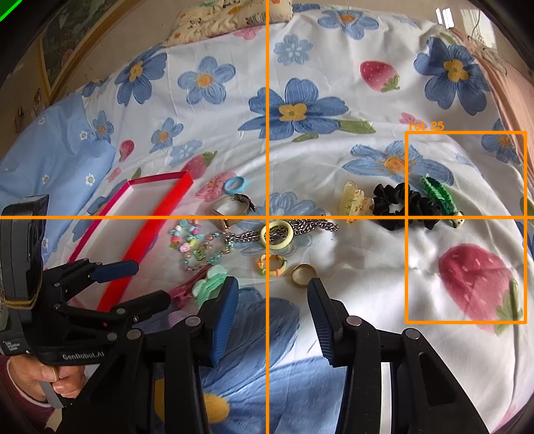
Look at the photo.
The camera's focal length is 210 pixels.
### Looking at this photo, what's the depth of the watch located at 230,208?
The watch located at 230,208 sits about 0.289 metres away.

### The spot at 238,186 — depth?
I'd say 0.320 metres.

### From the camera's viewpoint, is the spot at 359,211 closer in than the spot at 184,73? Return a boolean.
true

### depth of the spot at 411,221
Roughly 0.178 metres from the viewpoint.

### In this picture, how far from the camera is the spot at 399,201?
0.202 metres from the camera.

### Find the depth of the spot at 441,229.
About 0.170 metres from the camera.

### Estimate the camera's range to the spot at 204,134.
Roughly 0.538 metres from the viewpoint.

